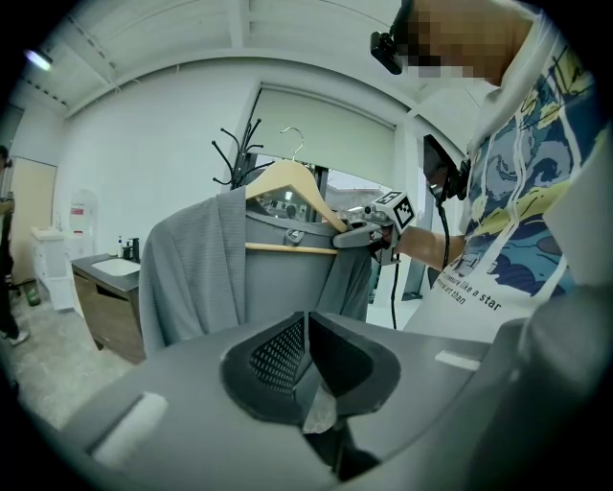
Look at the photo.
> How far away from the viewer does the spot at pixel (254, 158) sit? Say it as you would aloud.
Forty-six inches
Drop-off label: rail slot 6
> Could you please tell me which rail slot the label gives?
Rail slot 6
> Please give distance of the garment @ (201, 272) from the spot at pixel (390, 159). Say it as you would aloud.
Seventy-one inches
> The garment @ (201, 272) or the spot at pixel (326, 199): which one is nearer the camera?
The garment @ (201, 272)
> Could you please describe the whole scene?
A grey garment hangs on a wooden hanger in front of the camera, and a gripper with a black and white marker is touching it near the shoulder. A person in a colourful patterned top and a white apron stands on the right. Behind them is a bright room with white walls, a window with a blind, a black coat stand and a sink unit.
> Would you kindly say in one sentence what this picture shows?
A person in a white apron is using a hand-held gripper on a grey garment that is on a wooden hanger in a bright room.
